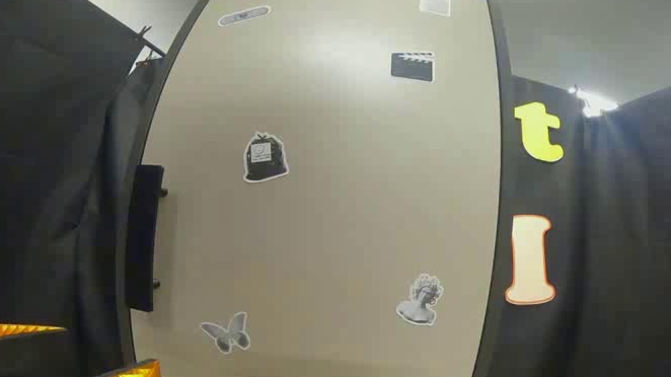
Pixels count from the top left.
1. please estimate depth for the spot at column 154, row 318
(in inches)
10.4 inches
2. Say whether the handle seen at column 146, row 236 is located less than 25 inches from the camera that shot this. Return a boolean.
true
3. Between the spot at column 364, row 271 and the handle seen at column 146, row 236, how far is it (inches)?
7.9 inches
